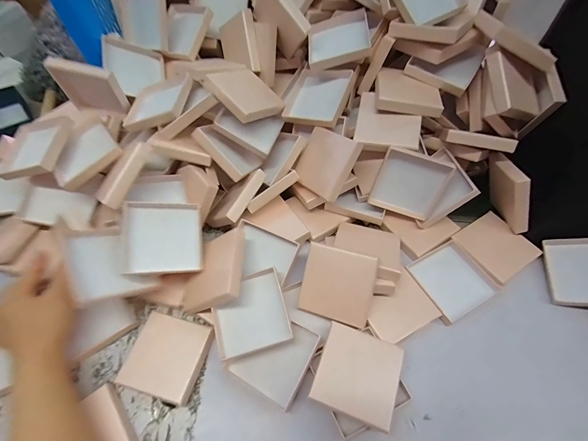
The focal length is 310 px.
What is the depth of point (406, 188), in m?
0.369
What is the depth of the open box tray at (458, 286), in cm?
36.0
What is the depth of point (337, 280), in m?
0.334
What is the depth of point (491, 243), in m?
0.381
